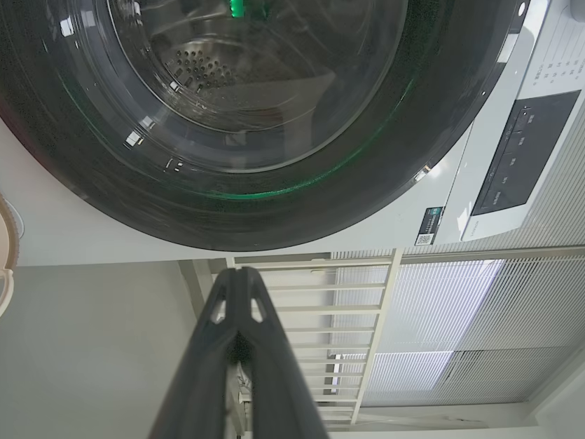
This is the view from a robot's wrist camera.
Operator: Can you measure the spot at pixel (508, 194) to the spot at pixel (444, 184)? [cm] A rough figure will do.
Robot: The distance is about 10 centimeters.
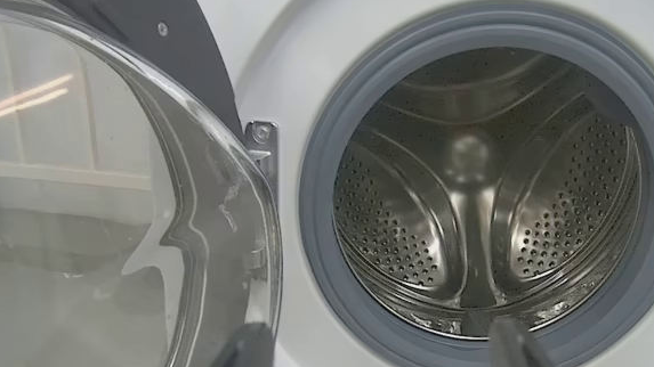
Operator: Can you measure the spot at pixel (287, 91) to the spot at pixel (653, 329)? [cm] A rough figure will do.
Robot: The distance is about 38 centimeters.
